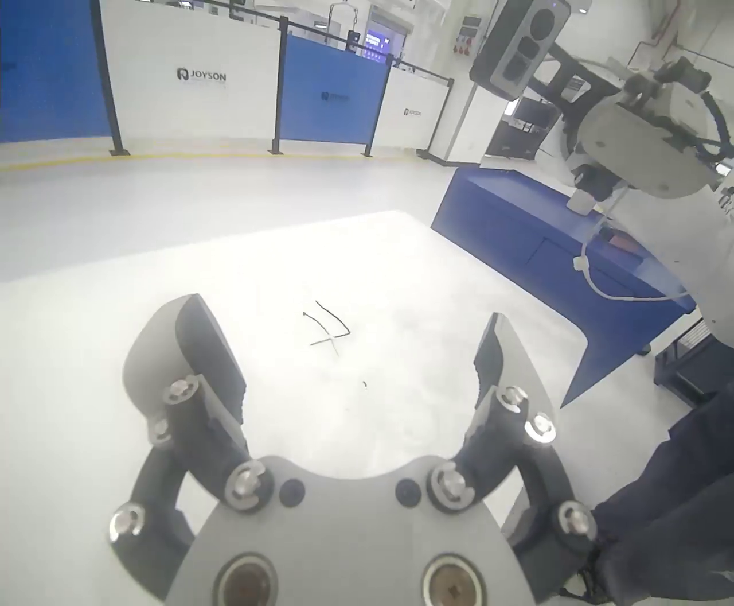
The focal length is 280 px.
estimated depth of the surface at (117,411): 0.269 meters
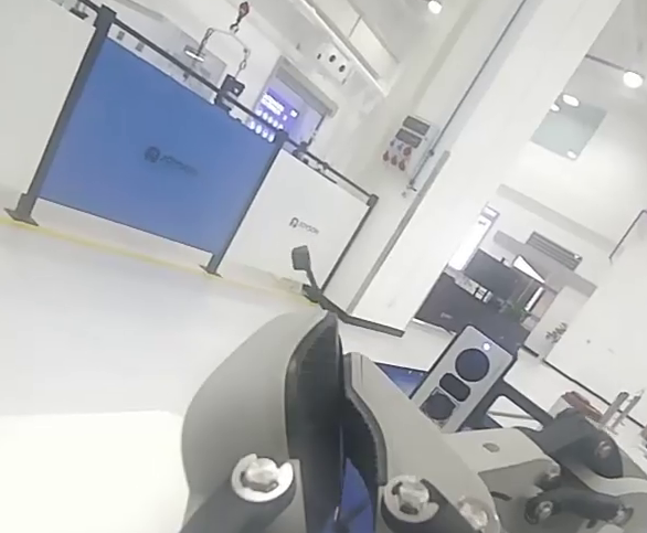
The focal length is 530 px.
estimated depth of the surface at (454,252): 5.536 meters
